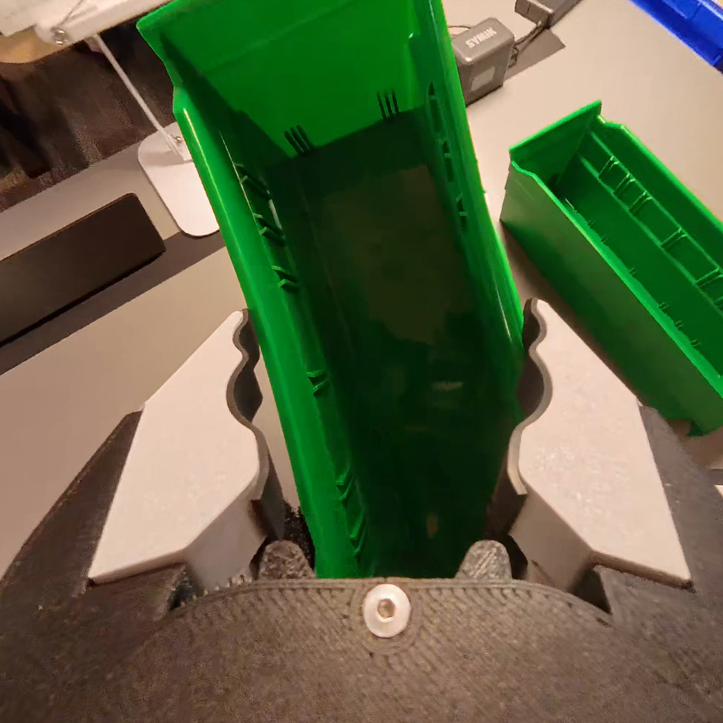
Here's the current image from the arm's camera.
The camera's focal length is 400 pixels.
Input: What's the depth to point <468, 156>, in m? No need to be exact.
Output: 0.14 meters
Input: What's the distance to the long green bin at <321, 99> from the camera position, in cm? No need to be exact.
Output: 20 centimeters
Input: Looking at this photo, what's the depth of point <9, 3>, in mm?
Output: 316 millimeters
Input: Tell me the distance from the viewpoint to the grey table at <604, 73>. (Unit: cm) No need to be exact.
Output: 47 centimeters
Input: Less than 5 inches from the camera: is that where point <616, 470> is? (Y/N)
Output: Y
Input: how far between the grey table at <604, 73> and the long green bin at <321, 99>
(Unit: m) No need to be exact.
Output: 0.49 meters
